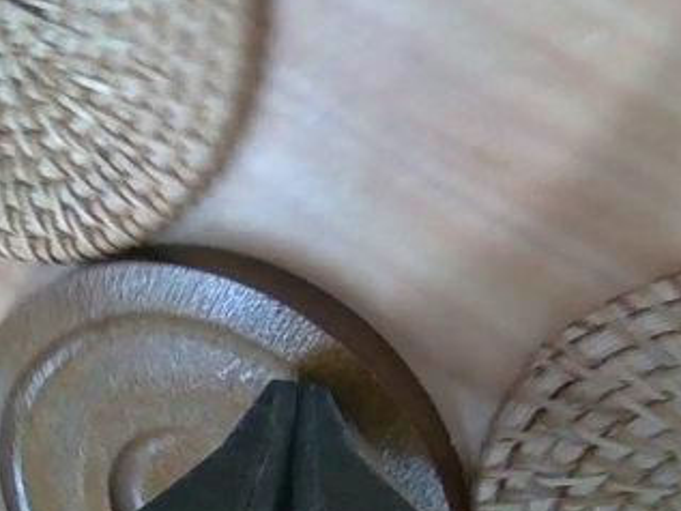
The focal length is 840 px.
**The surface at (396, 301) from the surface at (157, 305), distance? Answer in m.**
0.045

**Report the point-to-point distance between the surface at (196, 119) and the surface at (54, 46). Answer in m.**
0.028

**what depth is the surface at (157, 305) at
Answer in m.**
0.156

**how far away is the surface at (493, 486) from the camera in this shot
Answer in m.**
0.145

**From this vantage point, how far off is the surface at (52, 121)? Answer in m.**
0.155

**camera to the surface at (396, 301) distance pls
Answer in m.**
0.149

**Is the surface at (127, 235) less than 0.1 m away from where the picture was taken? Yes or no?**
No.

